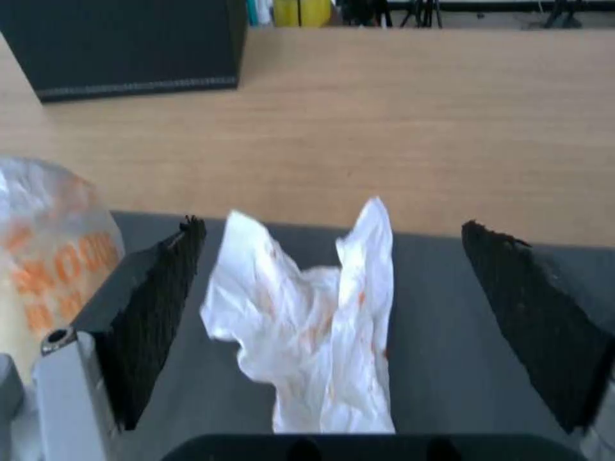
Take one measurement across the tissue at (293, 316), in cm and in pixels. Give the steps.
Actual size ≈ 9.8 cm
Edges: (201, 317), (389, 315)
Size in pixels = √((389 - 201)² + (317 - 315)²) = 188 px
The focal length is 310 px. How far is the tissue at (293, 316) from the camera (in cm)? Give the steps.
Distance from the camera = focal length × actual size / size in pixels = 310 × 9.8 / 188 = 16.2 cm
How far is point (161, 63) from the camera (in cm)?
28.3
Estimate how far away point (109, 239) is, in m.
0.164
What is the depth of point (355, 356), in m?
0.152
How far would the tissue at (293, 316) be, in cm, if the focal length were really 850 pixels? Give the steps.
Distance from the camera = focal length × actual size / size in pixels = 850 × 9.8 / 188 = 44.3 cm
